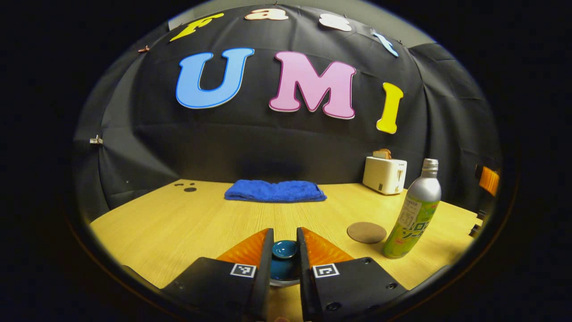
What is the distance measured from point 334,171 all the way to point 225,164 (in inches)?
19.66

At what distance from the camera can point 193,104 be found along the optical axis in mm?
447

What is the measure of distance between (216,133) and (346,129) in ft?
1.87

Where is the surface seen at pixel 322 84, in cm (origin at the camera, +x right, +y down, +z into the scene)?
(14.5, -39.0, 52.4)

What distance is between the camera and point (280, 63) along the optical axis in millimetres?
470

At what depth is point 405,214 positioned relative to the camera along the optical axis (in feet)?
0.49

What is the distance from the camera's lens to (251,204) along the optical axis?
0.43 m

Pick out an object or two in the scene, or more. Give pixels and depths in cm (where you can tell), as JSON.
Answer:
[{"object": "wooden table", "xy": [178, 219], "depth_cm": 25.5}, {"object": "white toaster", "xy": [384, 174], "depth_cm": 54.1}, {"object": "teacup lid", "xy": [284, 249], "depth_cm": 11.0}, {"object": "folded blue towel", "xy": [275, 191], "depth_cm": 51.9}, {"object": "round coaster", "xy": [366, 232], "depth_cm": 25.2}, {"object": "water bottle", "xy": [412, 210]}]

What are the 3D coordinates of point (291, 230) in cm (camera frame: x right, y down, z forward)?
(0.5, 16.5, 28.9)

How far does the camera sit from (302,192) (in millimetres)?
510

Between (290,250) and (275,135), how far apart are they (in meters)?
0.52

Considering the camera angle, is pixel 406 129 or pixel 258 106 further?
pixel 406 129

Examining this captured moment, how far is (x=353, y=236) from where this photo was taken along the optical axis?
0.24 metres

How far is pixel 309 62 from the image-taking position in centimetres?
48.0

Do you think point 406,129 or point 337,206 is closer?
point 337,206

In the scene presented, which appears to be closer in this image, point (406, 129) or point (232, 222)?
point (232, 222)

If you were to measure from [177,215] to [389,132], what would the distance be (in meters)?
0.97

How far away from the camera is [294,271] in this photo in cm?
8.9
